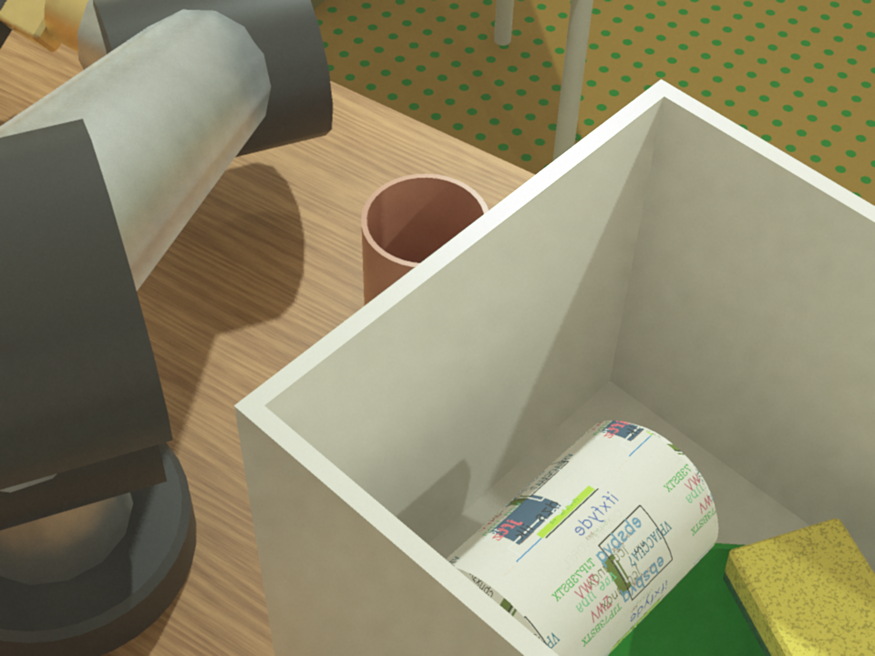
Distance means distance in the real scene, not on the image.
How far apart, point to point, are the point at x=622, y=31 and the point at x=718, y=318? Round it.
=> 171 cm
The point at x=380, y=432 and the point at x=270, y=92: distance? Round it.
=> 26 cm
Of the point at x=270, y=92 and the point at x=93, y=548, which sits deeper in the scene?
=> the point at x=270, y=92
Can you tell how far the point at x=718, y=318 is from the camera? Round it.
=> 70 cm
is the point at x=802, y=520 behind the point at x=380, y=432 depth-wise
=> yes
